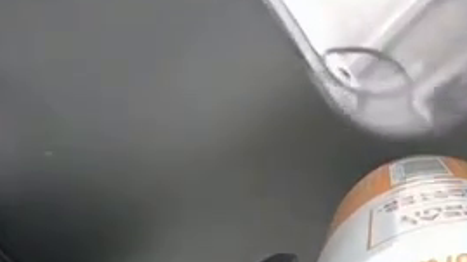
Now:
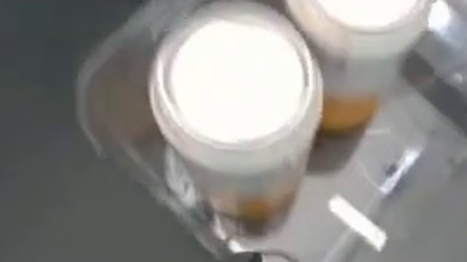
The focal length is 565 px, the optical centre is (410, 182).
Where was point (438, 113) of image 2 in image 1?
out of view
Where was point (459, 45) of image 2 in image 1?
out of view
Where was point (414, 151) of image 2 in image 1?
out of view
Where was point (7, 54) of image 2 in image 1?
out of view
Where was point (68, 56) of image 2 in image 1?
out of view
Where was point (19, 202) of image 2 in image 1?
out of view
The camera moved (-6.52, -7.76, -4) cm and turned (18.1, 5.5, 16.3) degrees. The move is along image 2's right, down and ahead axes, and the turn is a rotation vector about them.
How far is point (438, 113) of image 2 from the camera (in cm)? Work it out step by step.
Match in image 1: out of view, so can't triangulate
Depth ≈ 35.1 cm
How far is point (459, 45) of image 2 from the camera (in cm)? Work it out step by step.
Match in image 1: out of view, so can't triangulate
Depth ≈ 36.5 cm
